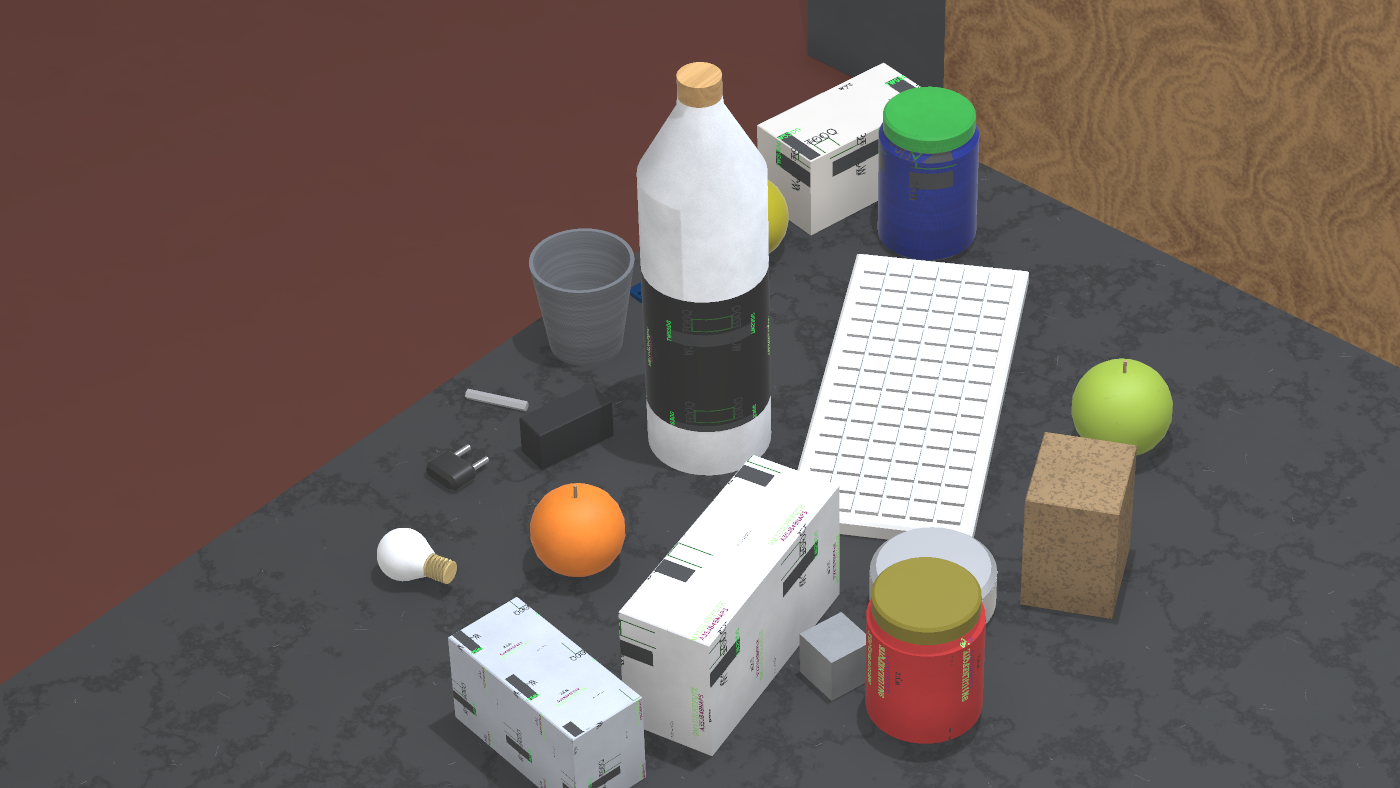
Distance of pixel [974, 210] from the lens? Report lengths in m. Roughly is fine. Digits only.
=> 2.7
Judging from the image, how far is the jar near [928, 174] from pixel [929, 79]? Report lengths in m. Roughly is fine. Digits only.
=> 1.5
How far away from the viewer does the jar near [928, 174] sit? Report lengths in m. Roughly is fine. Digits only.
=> 2.6
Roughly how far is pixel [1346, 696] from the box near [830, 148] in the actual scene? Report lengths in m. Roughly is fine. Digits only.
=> 0.6
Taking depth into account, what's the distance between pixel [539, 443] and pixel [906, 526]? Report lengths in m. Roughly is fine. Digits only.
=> 0.3
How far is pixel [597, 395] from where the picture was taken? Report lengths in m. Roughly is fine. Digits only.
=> 2.5
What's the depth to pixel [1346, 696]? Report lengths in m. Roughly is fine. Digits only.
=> 2.3
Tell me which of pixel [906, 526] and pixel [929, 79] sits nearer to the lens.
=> pixel [906, 526]
